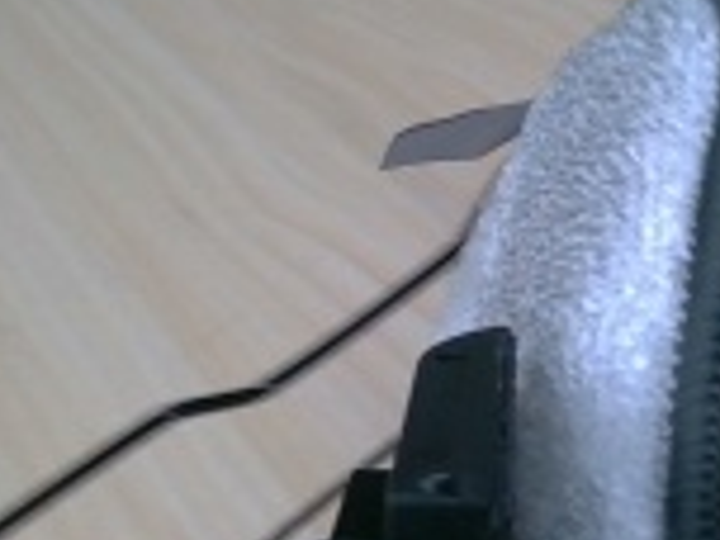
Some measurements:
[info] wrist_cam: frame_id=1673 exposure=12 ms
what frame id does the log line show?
the log line shows frame id 1673.
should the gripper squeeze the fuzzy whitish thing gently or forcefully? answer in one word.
gently
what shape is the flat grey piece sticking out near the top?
it's a flat strip with an angled, pointed end.
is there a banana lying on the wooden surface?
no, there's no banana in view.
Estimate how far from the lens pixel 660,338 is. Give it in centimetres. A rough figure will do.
9
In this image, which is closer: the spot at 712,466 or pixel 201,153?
spot at 712,466
